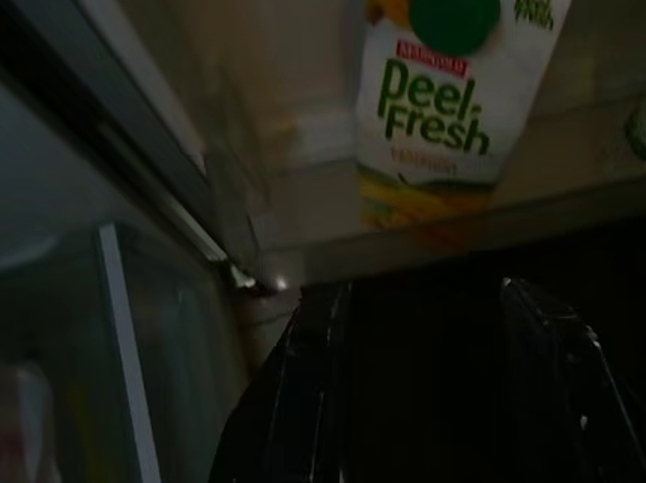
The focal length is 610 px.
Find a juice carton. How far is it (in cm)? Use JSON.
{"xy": [461, 47], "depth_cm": 22.7}
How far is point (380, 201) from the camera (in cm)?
33.5
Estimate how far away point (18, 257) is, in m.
0.404
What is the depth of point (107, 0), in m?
0.234
